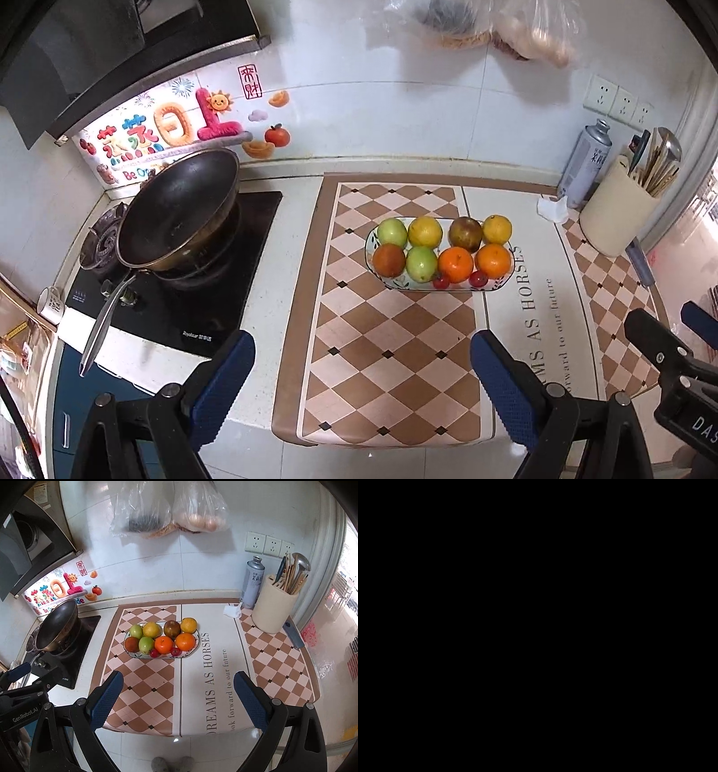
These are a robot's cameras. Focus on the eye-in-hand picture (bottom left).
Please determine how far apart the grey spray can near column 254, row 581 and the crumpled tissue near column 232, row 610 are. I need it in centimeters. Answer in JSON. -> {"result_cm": 16.3}
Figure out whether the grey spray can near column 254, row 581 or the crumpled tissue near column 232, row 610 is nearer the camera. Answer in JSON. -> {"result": "grey spray can"}
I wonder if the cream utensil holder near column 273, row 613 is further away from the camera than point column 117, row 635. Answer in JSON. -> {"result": false}
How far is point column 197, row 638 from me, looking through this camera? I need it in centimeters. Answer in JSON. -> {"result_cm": 48.7}
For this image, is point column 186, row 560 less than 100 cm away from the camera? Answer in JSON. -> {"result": true}
